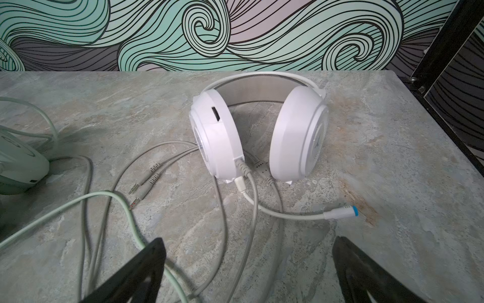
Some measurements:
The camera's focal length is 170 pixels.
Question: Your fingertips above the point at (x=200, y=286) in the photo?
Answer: Yes.

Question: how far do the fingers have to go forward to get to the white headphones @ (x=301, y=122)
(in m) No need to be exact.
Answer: About 0.08 m, forward only.

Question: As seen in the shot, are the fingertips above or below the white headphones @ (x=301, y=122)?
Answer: In the shot, the fingertips are below the white headphones @ (x=301, y=122).

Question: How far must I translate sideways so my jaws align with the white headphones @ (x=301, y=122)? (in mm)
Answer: It comes to 48 mm right.

